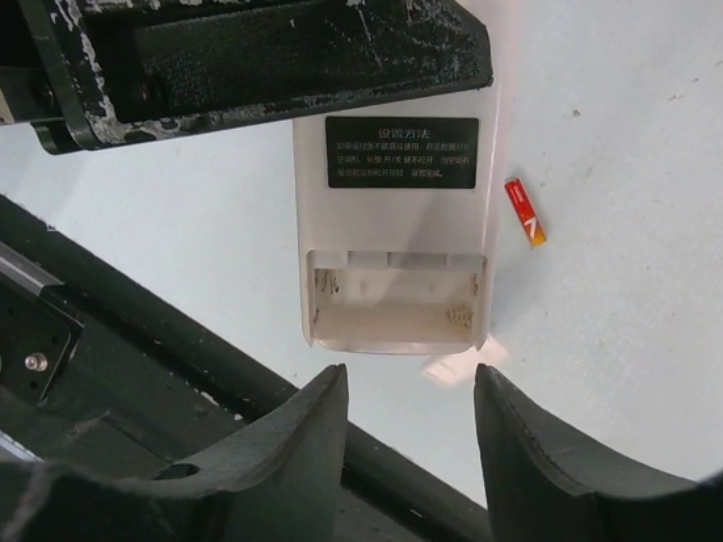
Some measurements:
1. From fingertips to the black label, what's the distance? Reply in plain English.
Estimated at 6 centimeters.
2. I need the distance between the fingertips and the red battery. Reply in plain English.
Around 20 centimeters to the red battery.
